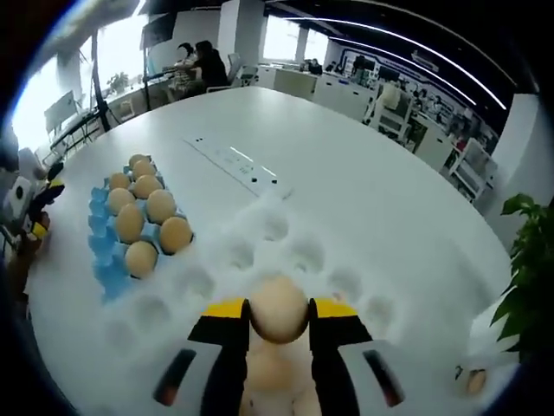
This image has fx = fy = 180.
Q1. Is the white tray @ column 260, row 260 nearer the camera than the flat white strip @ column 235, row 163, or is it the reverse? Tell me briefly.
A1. The white tray.

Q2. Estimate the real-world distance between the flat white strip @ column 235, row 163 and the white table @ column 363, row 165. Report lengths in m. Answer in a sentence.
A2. It comes to 0.289 m.

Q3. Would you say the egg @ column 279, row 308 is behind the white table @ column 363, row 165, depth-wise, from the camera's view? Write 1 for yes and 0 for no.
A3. 0

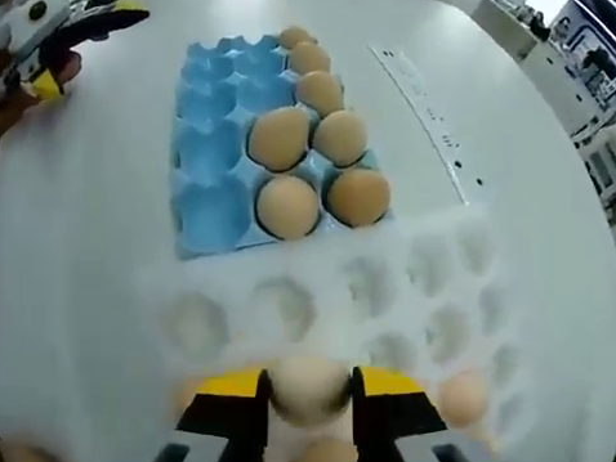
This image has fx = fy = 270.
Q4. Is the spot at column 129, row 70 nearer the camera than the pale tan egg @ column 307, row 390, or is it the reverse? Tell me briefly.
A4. The pale tan egg @ column 307, row 390.

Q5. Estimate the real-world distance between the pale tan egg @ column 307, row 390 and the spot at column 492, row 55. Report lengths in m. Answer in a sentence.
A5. It comes to 0.828 m.

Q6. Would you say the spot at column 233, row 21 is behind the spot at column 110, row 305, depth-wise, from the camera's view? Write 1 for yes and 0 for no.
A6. 1

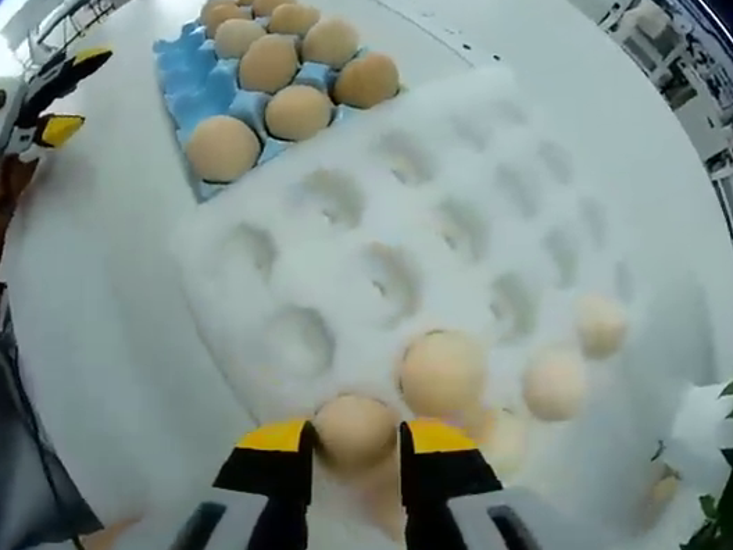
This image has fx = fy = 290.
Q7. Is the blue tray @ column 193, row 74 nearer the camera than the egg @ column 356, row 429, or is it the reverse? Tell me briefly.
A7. The egg.

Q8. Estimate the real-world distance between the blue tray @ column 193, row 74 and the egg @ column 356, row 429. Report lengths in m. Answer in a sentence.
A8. It comes to 0.268 m.

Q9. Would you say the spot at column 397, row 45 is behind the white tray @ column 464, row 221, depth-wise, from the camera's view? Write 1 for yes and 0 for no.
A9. 1

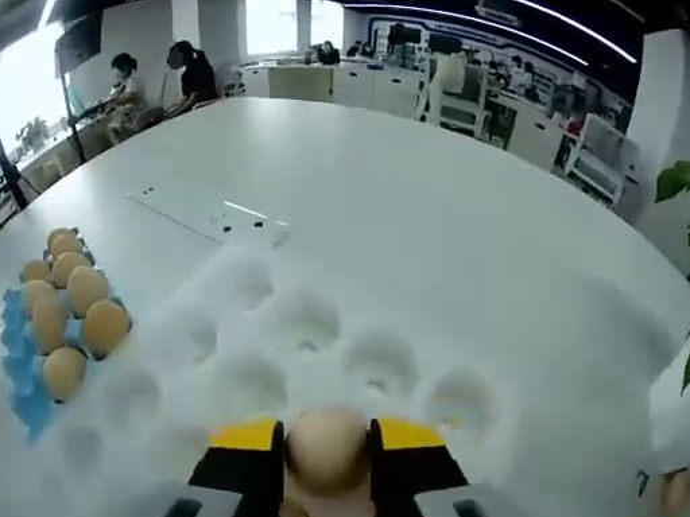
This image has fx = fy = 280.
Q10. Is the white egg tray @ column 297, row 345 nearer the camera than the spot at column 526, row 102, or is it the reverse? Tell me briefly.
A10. The white egg tray @ column 297, row 345.

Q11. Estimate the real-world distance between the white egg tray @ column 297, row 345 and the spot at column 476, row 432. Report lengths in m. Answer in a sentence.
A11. It comes to 0.113 m.

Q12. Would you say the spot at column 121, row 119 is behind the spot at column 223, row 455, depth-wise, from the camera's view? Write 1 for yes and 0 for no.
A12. 1

